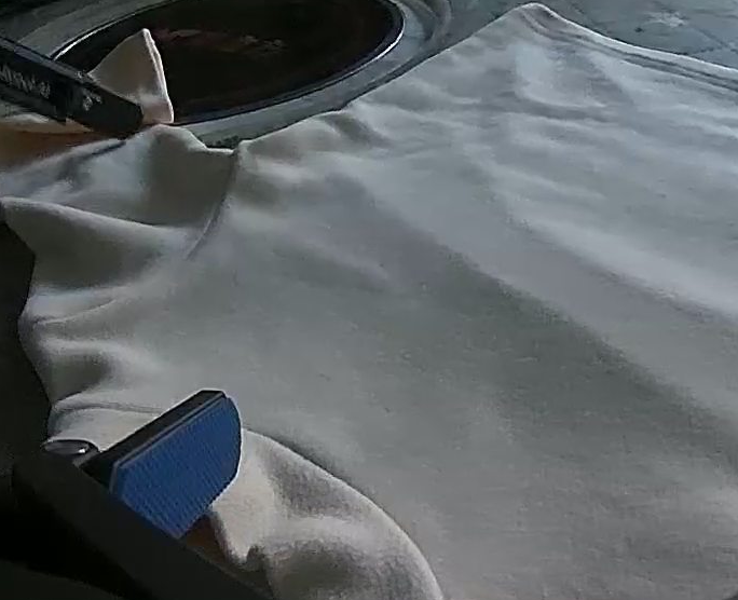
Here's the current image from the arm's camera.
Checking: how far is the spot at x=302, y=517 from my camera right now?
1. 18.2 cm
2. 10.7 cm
1
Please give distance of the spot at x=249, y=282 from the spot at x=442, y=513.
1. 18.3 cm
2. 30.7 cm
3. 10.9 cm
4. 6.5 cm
3
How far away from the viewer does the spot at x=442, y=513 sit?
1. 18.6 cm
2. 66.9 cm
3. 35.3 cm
1
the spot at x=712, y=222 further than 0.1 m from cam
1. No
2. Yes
2
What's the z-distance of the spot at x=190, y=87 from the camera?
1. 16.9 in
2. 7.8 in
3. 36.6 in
1
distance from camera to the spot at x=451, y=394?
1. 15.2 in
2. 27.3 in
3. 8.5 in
3
